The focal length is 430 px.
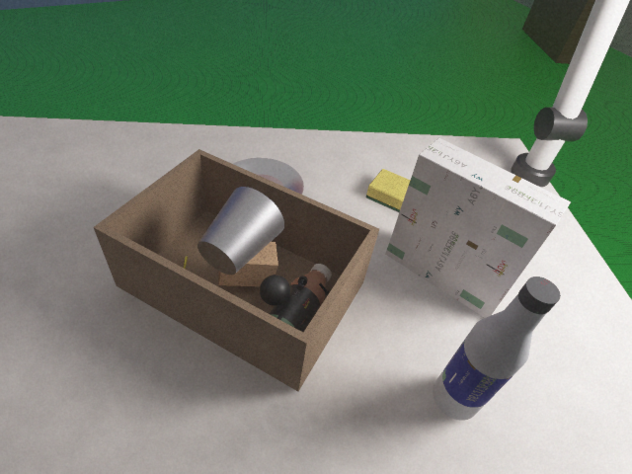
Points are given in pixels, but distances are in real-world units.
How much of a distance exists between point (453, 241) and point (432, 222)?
3.9cm

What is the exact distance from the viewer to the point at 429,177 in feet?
1.871

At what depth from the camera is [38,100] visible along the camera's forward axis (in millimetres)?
2019

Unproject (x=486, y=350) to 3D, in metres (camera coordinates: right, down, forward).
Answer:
(0.172, 0.114, 0.434)

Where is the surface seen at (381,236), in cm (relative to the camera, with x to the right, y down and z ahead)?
(11.2, -0.1, 73.5)

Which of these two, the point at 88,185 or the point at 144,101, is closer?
the point at 88,185

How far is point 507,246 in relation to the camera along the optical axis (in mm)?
549

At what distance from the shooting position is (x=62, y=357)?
53.3 centimetres

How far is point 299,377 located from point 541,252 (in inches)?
19.57

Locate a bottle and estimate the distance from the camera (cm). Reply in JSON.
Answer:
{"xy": [493, 352], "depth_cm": 42.9}

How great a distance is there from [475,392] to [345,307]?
195 millimetres

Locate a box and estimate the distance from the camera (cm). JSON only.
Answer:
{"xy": [470, 225], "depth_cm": 56.9}

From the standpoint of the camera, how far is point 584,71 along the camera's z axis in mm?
735

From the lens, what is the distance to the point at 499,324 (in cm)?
42.3

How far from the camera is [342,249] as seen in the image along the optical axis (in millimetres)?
623

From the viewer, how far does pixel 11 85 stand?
2.081 m

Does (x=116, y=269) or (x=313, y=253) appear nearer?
(x=116, y=269)

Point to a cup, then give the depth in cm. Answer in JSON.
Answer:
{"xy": [240, 230], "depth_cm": 51.3}

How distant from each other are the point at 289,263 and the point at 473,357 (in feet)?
1.026

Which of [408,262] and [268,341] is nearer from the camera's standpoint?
[268,341]

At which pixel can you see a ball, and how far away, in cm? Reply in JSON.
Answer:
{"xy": [275, 289], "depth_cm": 53.8}
